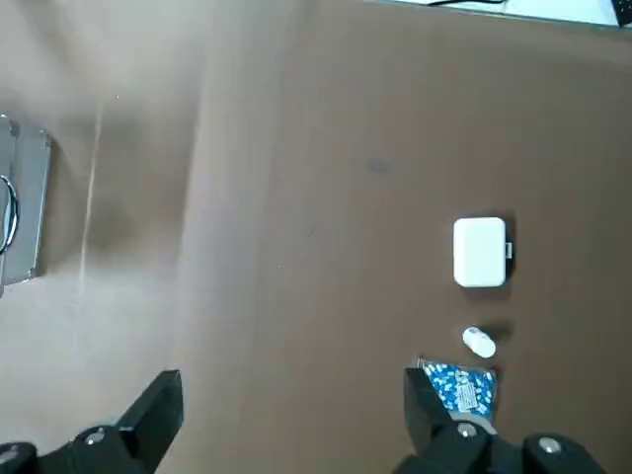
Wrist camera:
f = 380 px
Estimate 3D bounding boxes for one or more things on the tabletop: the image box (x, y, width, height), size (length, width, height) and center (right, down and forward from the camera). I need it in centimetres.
- white square box: [453, 217, 58, 70], [10.5, 7.8, 3.3], [26.0, 2.3, 60.9] cm
- small white bottle: [462, 327, 34, 31], [3.7, 3.2, 5.1], [25.8, 16.8, 60.8] cm

